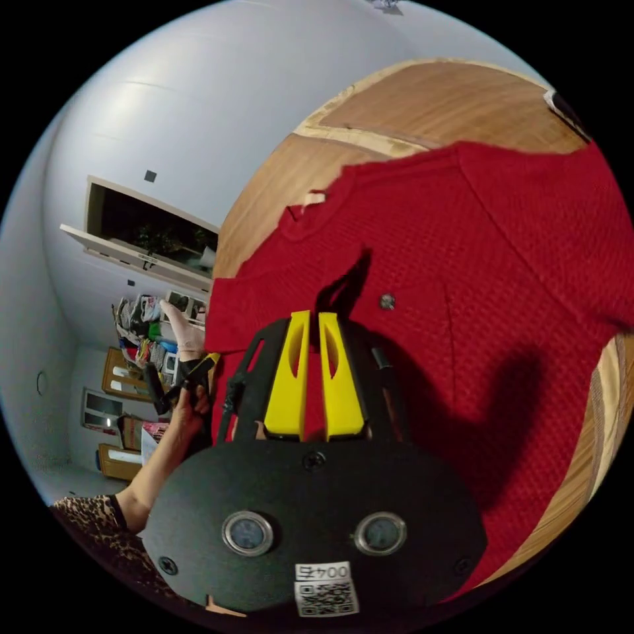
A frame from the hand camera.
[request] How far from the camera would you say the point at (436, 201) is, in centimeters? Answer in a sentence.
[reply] The distance between the lens and the point at (436, 201) is 14.5 cm.
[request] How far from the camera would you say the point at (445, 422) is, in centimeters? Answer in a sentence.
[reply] The distance between the lens and the point at (445, 422) is 10.8 cm.
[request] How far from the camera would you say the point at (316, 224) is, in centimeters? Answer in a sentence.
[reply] The distance between the lens and the point at (316, 224) is 28.0 cm.
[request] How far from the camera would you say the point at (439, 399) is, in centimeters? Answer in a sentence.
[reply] The distance between the lens and the point at (439, 399) is 11.6 cm.
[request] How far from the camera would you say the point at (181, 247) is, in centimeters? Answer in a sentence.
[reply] The distance between the lens and the point at (181, 247) is 256.9 cm.
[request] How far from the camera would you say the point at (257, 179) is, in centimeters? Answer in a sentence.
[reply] The distance between the lens and the point at (257, 179) is 80.6 cm.
